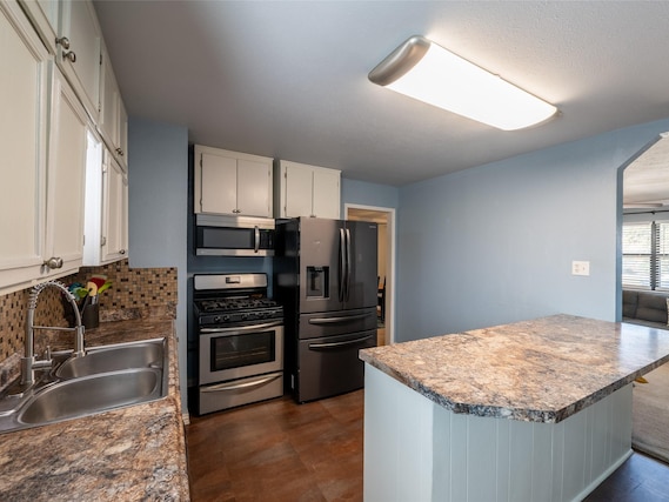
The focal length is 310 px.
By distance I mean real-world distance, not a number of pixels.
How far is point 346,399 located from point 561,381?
6.99ft

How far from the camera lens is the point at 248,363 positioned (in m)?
2.73

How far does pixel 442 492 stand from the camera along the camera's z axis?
109 cm

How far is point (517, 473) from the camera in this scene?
1349mm

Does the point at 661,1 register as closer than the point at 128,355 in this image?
Yes

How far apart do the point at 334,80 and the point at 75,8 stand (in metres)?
1.07

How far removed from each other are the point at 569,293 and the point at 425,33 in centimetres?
238

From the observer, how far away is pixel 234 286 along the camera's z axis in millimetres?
3081

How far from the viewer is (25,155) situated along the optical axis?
0.66 meters

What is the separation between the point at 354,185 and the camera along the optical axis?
399 cm

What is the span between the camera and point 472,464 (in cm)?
117

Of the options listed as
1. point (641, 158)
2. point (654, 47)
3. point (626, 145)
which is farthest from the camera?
point (641, 158)

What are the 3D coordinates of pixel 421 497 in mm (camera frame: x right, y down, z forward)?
(318, 899, 1114)

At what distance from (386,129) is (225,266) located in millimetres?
1995

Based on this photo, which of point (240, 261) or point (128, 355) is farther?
point (240, 261)

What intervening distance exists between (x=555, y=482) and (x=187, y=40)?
2756 mm

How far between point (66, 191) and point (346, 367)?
2.64m

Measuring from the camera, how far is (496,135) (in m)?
2.42

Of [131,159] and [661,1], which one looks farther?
[131,159]

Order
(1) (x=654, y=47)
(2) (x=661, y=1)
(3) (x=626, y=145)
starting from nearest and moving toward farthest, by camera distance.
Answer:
(2) (x=661, y=1), (1) (x=654, y=47), (3) (x=626, y=145)

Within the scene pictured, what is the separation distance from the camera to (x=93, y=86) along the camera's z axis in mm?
1177

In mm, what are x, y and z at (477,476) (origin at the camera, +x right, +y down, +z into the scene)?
(559, 878, 1188)

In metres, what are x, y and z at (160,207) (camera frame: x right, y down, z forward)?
(-1.30, -0.33, 2.32)
